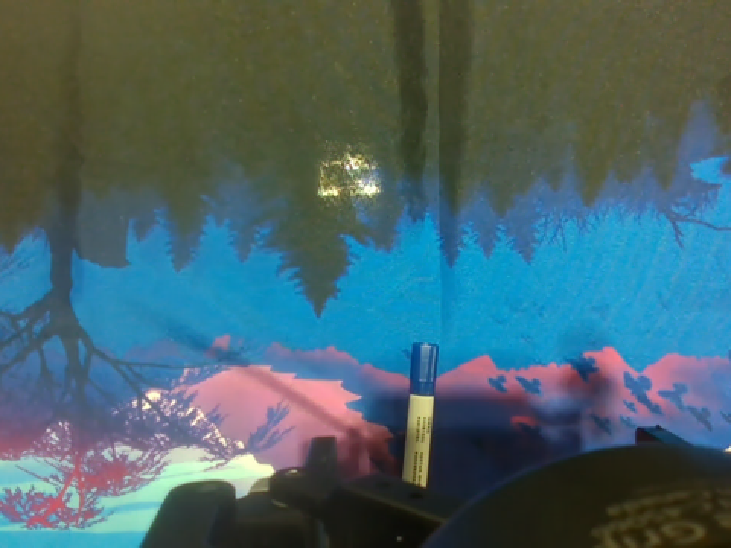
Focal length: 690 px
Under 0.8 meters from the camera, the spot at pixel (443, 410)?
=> yep
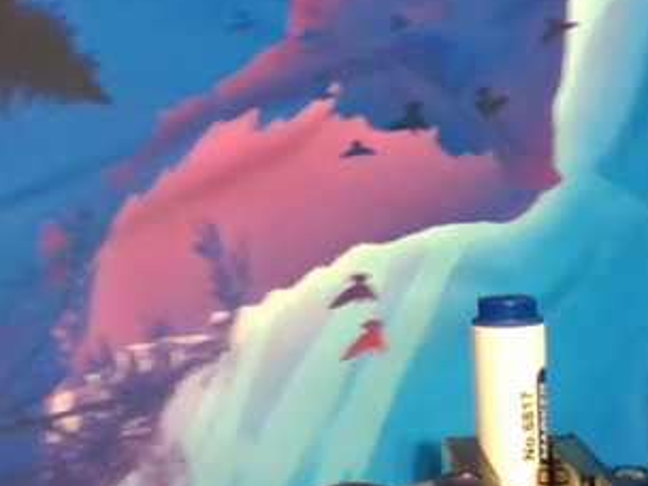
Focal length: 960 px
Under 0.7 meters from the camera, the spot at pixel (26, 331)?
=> yep
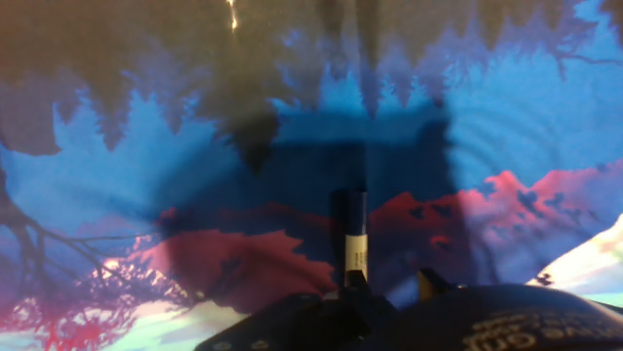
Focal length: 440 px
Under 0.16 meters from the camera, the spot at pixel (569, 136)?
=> nope
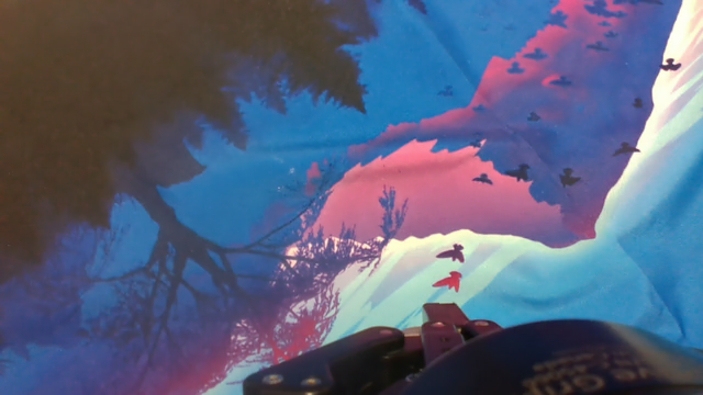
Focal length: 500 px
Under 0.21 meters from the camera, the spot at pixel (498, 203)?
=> nope
